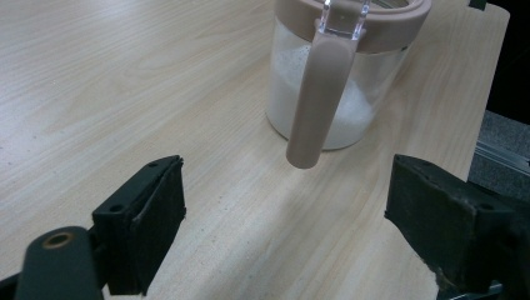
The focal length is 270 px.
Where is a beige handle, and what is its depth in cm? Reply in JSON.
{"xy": [331, 53], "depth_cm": 10.7}
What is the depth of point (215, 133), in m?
0.194
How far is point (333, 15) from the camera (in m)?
0.106
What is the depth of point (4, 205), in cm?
14.4
